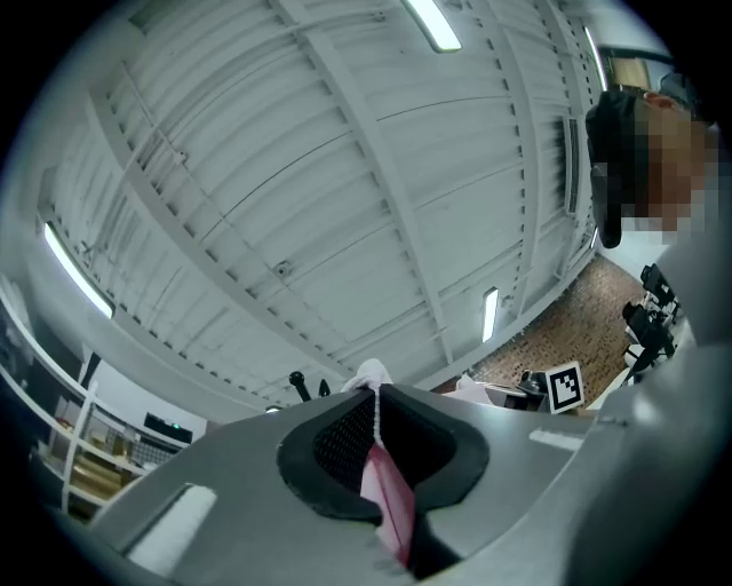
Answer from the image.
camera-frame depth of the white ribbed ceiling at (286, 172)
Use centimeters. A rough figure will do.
About 93 cm.
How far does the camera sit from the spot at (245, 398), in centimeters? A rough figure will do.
About 206 cm.
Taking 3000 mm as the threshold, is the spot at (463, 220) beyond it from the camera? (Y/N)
N.
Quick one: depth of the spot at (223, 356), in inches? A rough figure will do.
About 65 in.
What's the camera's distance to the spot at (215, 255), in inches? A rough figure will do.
About 42 in.
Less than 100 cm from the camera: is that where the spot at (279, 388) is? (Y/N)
N.
